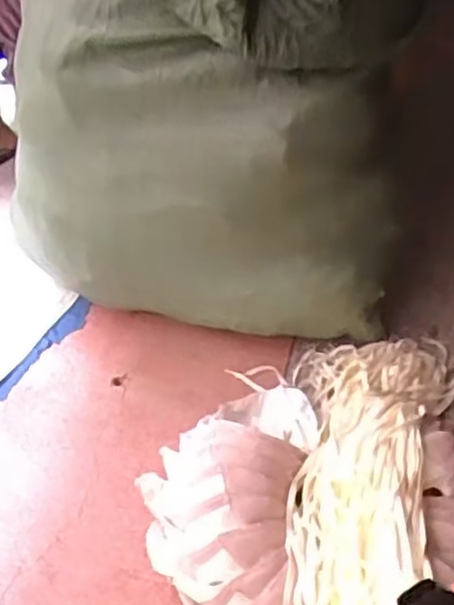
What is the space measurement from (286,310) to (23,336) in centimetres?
55.8

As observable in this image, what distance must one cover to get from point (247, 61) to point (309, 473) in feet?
1.948

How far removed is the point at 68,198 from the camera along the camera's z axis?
116.8cm

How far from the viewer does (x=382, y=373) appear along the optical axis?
1.136 m

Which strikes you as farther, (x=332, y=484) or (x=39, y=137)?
(x=39, y=137)

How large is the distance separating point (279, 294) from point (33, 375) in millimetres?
459

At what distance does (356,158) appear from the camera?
1.221m

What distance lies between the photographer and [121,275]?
1228mm

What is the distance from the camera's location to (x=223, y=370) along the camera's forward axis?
3.948ft

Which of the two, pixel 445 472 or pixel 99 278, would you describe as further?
pixel 99 278

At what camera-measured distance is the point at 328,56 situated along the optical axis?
3.382 feet

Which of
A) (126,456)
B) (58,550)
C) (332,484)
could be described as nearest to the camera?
(332,484)

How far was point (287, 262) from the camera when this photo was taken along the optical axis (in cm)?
115.0

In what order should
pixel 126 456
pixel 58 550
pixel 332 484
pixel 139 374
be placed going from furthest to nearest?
pixel 139 374 → pixel 126 456 → pixel 58 550 → pixel 332 484

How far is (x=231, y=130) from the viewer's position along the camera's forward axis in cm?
104.8

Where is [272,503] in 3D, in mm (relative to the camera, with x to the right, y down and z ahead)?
(57, 251, 849)

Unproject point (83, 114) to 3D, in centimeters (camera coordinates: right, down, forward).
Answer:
(-22.4, -29.4, 110.2)

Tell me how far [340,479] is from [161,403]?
39.8cm

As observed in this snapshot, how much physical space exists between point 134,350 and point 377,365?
43.7cm

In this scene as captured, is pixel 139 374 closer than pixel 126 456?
No

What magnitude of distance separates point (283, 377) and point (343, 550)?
431 mm

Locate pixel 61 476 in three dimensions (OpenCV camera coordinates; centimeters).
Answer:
(-25.5, 26.9, 106.9)

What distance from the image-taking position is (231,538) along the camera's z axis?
2.650 ft
